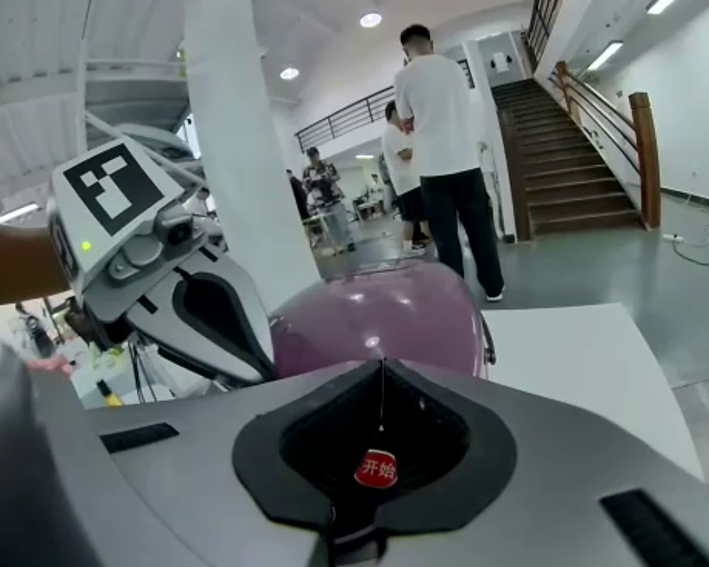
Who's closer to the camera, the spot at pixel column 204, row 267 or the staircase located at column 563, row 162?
The spot at pixel column 204, row 267.
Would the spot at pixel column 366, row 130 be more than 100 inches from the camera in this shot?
Yep.
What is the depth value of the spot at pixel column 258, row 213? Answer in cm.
82.9 centimetres.
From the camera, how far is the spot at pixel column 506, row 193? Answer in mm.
1817 millimetres.
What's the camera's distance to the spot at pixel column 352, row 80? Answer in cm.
511.8 centimetres.
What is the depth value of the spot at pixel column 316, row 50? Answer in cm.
470.4 centimetres.
